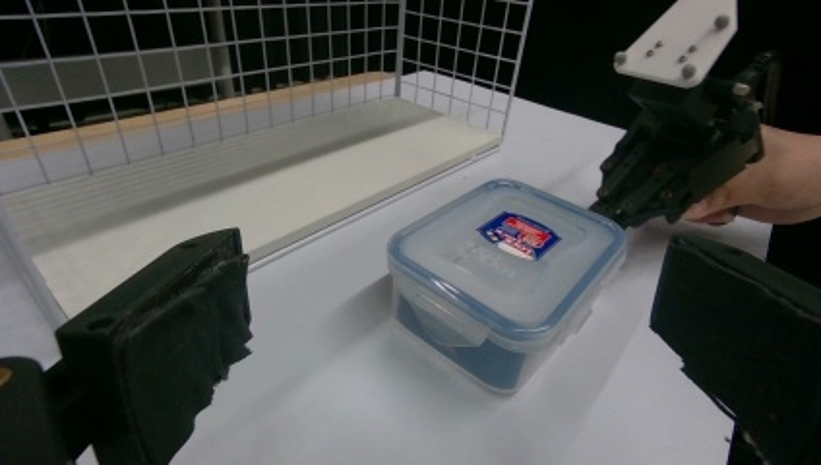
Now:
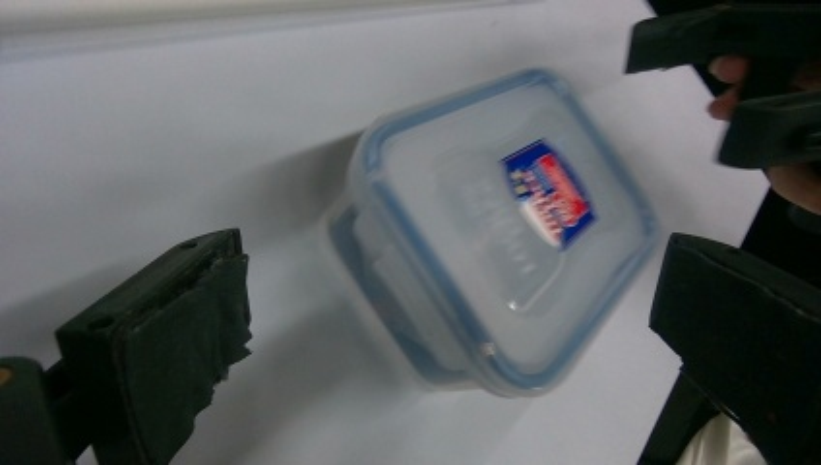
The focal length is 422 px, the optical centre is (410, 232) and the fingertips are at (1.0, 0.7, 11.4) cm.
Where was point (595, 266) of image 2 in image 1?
[570, 262]
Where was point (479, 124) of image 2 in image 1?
[456, 217]
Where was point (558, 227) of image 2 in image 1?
[529, 249]
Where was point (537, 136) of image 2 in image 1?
[500, 211]
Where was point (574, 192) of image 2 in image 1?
[536, 230]
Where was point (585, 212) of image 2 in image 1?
[549, 237]
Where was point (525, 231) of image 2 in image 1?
[505, 256]
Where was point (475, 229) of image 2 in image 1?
[469, 264]
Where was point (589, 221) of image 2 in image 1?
[555, 241]
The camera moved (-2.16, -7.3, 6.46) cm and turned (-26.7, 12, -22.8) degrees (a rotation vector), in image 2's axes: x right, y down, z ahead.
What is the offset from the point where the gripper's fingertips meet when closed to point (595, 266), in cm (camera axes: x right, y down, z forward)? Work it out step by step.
Match in image 1: (570, 262)
Lens distortion: small
Without the rotation = (570, 262) rotated by (26.7, -12, 22.8) degrees = (496, 109)
Shift in y = 109 − 266 = -157 px
Pixels from centre = 109 − 232 = -123 px
Depth = (focal length × move down − pixels from centre × move ahead) ÷ shift = (422 × (-7.3) − (-123) × 6.46) ÷ (-157) = (-3080.6 − (-794.58)) ÷ (-157) = -2286.02 ÷ (-157) = 14.6 cm
Right of the camera = (x − centre x) × depth ÷ focal length = (595 − 410) × 14.6 ÷ 422 = 6.4 cm
Down from the camera = (y − centre y) × depth ÷ focal length = (266 − 232) × 14.6 ÷ 422 = 1.2 cm
From the fingertips = (right, down, depth) − fingertips = (6.4, 1.2, 14.6) − (1.0, 0.7, 11.4) = (5.4, 0.5, 3.2) cm
Between the fingers? no
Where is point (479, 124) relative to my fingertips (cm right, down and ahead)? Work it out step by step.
Match in image 1: (456, 217)
Lens distortion: small
Without the rotation = (456, 217) rotated by (26.7, -12, 22.8) degrees = (414, 10)
Shift in y = 10 − 124 = -114 px
Pixels from centre = 10 − 232 = -222 px
Depth = (focal length × move down − pixels from centre × move ahead) ÷ shift = (422 × (-7.3) − (-222) × 6.46) ÷ (-114) = (-3080.6 − (-1434.12)) ÷ (-114) = -1646.48 ÷ (-114) = 14.4 cm
Right of the camera = (x − centre x) × depth ÷ focal length = (479 − 410) × 14.4 ÷ 422 = 2.4 cm
Down from the camera = (y − centre y) × depth ÷ focal length = (124 − 232) × 14.4 ÷ 422 = -3.7 cm
From the fingertips = (right, down, depth) − fingertips = (2.4, -3.7, 14.4) − (1.0, 0.7, 11.4) = (1.4, -4.4, 3.0) cm
Between the fingers? no
